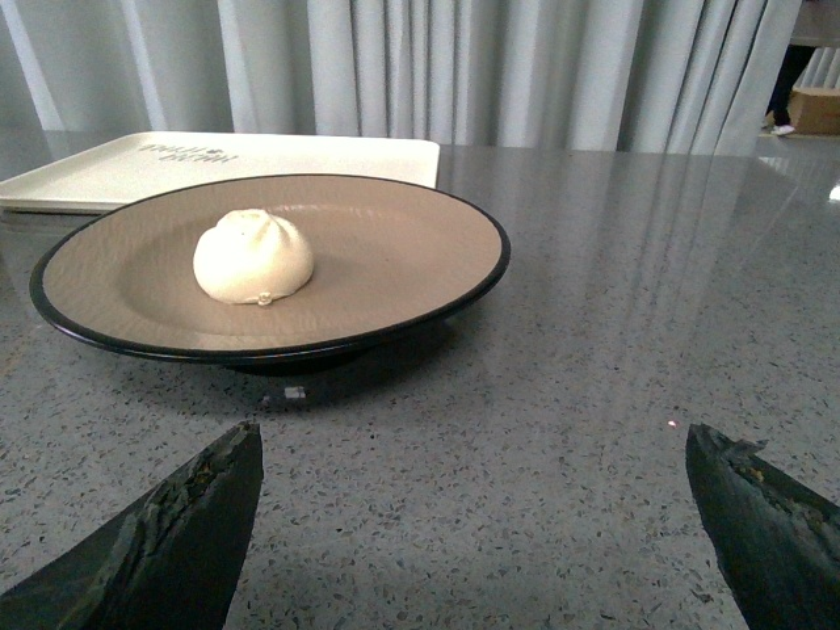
> How far is the cream-white pleated bun from the fingertips along the camera's axes (x right, y down, z forward)? Express x, y, z in millimeters as the signed offset from the fingertips to it.
(-85, -51, 141)
